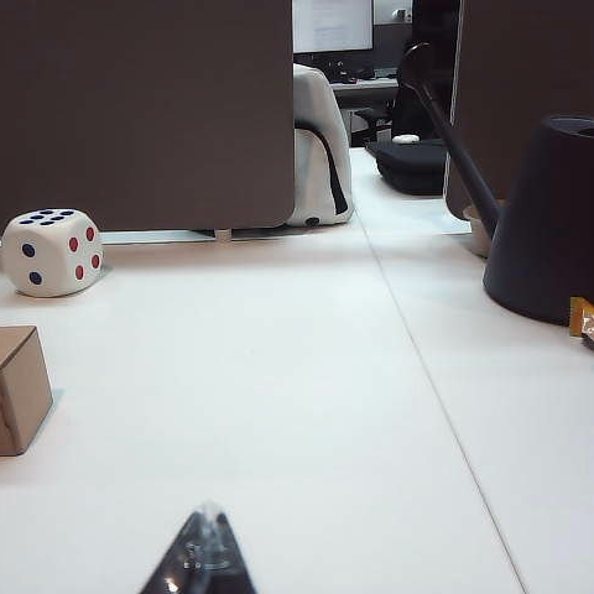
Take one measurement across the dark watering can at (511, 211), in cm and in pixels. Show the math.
Actual span ≈ 16.6 cm
Opposite edges: (484, 278), (550, 117)
Span in pixels = sqrt((550 - 484)^2 + (278 - 117)^2) = 174 px
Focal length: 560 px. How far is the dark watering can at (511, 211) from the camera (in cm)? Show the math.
Distance = focal length * actual span / span in pixels = 560 * 16.6 / 174 = 53.4 cm
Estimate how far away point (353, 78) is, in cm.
380.6
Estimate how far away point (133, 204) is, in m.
0.757
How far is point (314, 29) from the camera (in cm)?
371.5
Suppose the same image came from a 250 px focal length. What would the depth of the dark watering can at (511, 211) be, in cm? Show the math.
Distance = focal length * actual span / span in pixels = 250 * 16.6 / 174 = 23.9 cm
